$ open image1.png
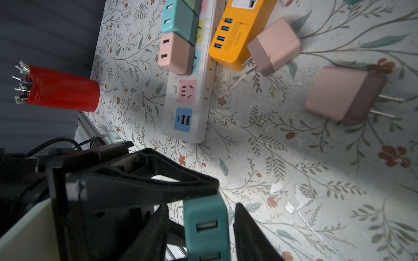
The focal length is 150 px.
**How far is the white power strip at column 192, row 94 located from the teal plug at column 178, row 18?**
Straight line: 0.094 m.

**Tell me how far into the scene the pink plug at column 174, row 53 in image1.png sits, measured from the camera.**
0.194 m from the camera.

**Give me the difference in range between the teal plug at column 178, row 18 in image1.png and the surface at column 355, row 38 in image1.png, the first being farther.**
The teal plug at column 178, row 18 in image1.png is 0.045 m farther back.

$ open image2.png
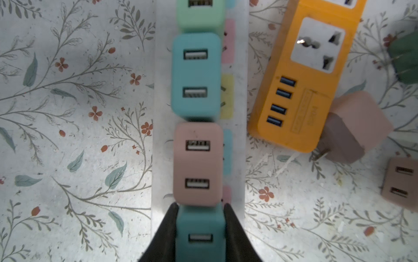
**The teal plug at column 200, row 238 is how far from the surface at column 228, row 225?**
That's roughly 0.016 m.

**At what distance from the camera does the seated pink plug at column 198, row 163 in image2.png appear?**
Estimated at 0.069 m.

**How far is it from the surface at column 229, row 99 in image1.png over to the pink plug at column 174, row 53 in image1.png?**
~0.097 m

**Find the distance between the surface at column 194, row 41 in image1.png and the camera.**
Depth: 0.223 m.

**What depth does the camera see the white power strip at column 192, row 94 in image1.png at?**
0.224 m, roughly.

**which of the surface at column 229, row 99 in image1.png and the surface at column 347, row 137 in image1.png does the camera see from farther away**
That would be the surface at column 229, row 99 in image1.png.

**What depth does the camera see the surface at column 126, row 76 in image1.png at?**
Maybe 0.396 m.

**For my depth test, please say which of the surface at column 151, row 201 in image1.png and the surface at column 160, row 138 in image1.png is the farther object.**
The more distant is the surface at column 160, row 138 in image1.png.

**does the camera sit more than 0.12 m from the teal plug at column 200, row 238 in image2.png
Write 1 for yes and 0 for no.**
0

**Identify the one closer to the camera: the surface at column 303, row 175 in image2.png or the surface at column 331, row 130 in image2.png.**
Pretty sure it's the surface at column 331, row 130 in image2.png.

